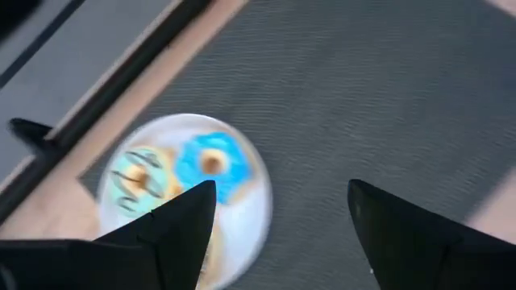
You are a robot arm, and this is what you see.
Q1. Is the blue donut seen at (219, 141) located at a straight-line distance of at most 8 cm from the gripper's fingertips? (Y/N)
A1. N

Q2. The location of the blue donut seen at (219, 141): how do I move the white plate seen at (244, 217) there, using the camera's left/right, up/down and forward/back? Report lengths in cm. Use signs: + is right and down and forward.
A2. -2.8, -8.2, +0.6

